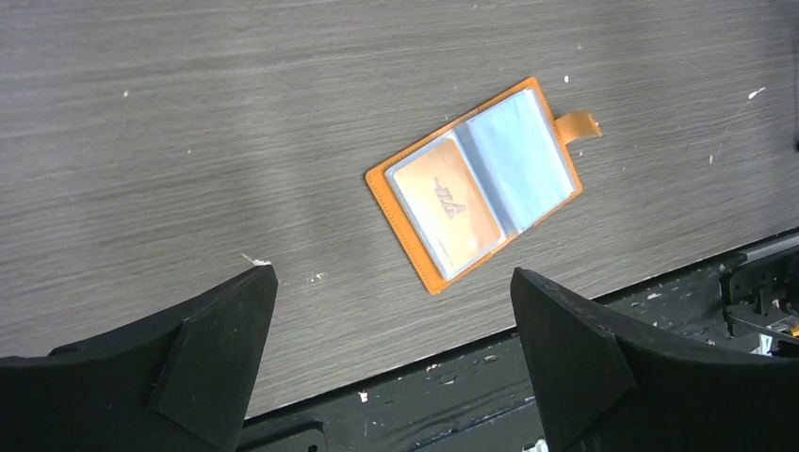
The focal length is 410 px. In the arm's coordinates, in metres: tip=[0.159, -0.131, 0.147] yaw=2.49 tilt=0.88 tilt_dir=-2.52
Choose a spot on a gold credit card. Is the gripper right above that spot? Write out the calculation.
Gold credit card: at (436, 187)
Where the gripper would land: (326, 245)
Offset right in the picture ≈ 0.077 m
Offset up in the picture ≈ 0.040 m
Picture right, in the arm's axes = (cos(yaw), sin(yaw)) = (cos(2.49), sin(2.49)) = (-0.795, 0.606)
Picture up, in the arm's axes = (-sin(yaw), cos(yaw)) = (-0.606, -0.795)
Move = offset right × picture right + offset up × picture up = 0.077 × (-0.795, 0.606) + 0.040 × (-0.606, -0.795) = (-0.085, 0.015) m
Goal = tip + move = (0.159, -0.131) + (-0.085, 0.015) = (0.074, -0.116) m
Length of the move = √((-0.085)² + 0.015²) = 0.086 m
Lined up (within 0.02 m)? 0.086 ≥ 0.02, so no
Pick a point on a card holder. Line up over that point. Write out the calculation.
Card holder: at (483, 178)
Where the gripper would land: (326, 245)
Offset right in the picture ≈ 0.115 m
Offset up in the picture ≈ 0.047 m
Picture right, in the arm's axes = (cos(yaw), sin(yaw)) = (cos(2.49), sin(2.49)) = (-0.795, 0.606)
Picture up, in the arm's axes = (-sin(yaw), cos(yaw)) = (-0.606, -0.795)
Move = offset right × picture right + offset up × picture up = 0.115 × (-0.795, 0.606) + 0.047 × (-0.606, -0.795) = (-0.120, 0.032) m
Goal = tip + move = (0.159, -0.131) + (-0.120, 0.032) = (0.039, -0.099) m
Length of the move = √((-0.120)² + 0.032²) = 0.124 m
Lined up before moving (within 0.02 m)? 0.124 ≥ 0.02, so no
